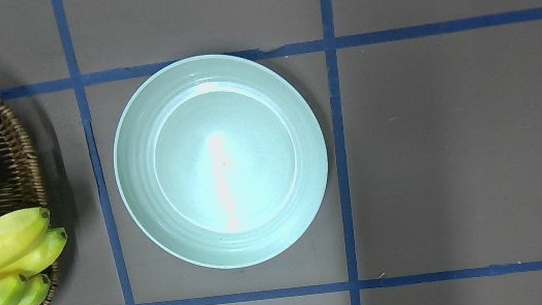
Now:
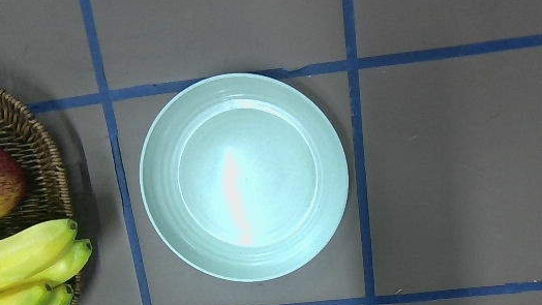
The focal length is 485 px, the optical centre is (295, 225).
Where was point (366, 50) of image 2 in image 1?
[344, 28]
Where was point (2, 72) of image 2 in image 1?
out of view
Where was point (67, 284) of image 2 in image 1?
[43, 274]
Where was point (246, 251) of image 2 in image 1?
[226, 238]
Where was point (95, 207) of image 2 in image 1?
[71, 195]
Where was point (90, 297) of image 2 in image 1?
[69, 287]
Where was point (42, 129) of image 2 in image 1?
[12, 116]
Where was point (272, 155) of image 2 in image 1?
[250, 139]
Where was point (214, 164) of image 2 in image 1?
[191, 149]
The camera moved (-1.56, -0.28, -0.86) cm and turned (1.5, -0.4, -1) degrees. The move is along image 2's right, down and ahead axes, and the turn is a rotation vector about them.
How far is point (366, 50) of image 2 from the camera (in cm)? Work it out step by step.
Match in image 1: (344, 28)
Lens distortion: small
Without the rotation = (344, 28) rotated by (-1.5, 0.4, 1) degrees = (350, 43)
Shift in x = 350 − 366 = -16 px
Pixels from centre = 350 − 295 = 55 px
Depth = (focal length × move right − pixels from centre × move ahead) / shift = (485 × (-1.56) − 55 × (-0.86)) / (-16) = (-756.6 − (-47.3)) / (-16) = -709.3 / (-16) = 44.3 cm
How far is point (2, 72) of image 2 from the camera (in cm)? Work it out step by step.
Match in image 1: out of view, so can't triangulate
Estimated depth ≈ 46.5 cm
